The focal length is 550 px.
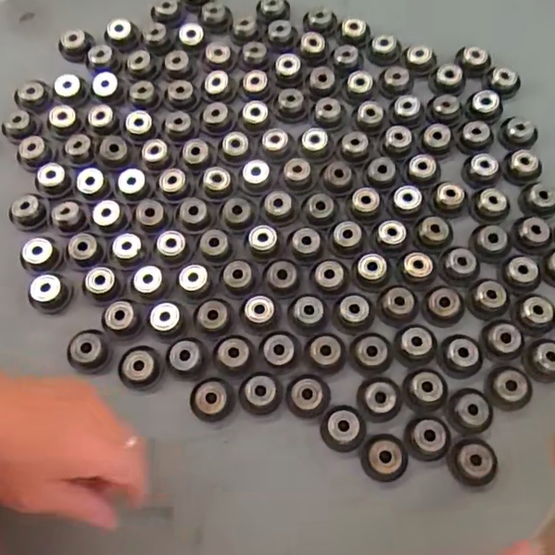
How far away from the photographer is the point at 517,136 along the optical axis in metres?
0.47

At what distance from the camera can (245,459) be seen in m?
0.39

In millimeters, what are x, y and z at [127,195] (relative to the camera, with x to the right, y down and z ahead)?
(-124, -67, 466)

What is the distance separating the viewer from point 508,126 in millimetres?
478

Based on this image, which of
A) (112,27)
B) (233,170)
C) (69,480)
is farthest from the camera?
(112,27)

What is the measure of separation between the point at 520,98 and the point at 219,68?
0.898 feet

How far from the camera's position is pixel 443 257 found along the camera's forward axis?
1.438 ft

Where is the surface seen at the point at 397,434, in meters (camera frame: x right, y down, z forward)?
(0.085, 0.111, 0.386)

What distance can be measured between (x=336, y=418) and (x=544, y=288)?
19.4 cm

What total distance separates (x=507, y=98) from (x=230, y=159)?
0.25m

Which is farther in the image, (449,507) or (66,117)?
(66,117)

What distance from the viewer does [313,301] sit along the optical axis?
422mm

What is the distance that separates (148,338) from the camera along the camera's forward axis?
42.3 cm

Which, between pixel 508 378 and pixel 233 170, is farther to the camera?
pixel 233 170

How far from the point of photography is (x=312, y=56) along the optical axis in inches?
20.40

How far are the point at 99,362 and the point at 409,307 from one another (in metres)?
0.24

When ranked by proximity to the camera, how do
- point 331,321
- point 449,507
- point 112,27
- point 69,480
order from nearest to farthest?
point 69,480 < point 449,507 < point 331,321 < point 112,27

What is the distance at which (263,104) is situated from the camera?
0.49m

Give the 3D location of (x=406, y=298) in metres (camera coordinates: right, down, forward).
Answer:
(0.099, 0.016, 0.418)

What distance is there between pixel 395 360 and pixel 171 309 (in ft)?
0.56

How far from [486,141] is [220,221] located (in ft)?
0.78

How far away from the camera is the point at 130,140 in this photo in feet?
1.61

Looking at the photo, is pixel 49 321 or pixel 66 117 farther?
pixel 66 117
